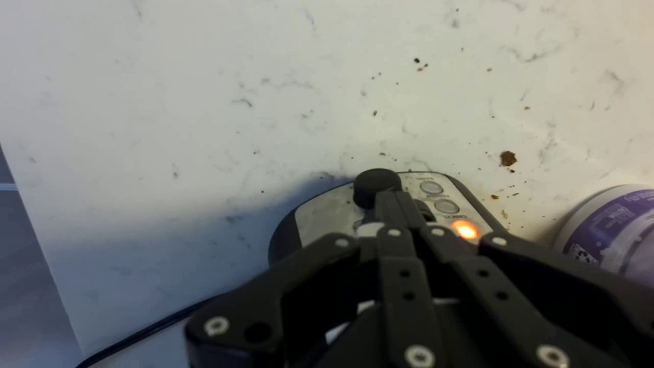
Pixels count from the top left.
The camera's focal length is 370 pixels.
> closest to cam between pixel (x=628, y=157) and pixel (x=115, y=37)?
Of pixel (x=628, y=157) and pixel (x=115, y=37), the one in front from the camera's view is pixel (x=115, y=37).
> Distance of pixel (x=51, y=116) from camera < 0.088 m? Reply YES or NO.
NO.
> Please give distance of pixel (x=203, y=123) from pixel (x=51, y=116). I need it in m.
The real-world distance between pixel (x=203, y=123) and pixel (x=51, y=116) is approximately 0.077 m.
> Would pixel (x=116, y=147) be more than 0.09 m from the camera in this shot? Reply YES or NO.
YES.
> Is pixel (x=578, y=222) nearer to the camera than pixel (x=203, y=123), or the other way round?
Between pixel (x=203, y=123) and pixel (x=578, y=222), the one that comes first in depth is pixel (x=203, y=123).
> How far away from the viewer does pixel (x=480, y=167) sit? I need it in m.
Looking through the camera, pixel (x=480, y=167) is about 0.272 m away.
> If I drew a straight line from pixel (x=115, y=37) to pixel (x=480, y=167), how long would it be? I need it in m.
The 3D distance between pixel (x=115, y=37) and pixel (x=480, y=167) comes to 0.240 m.
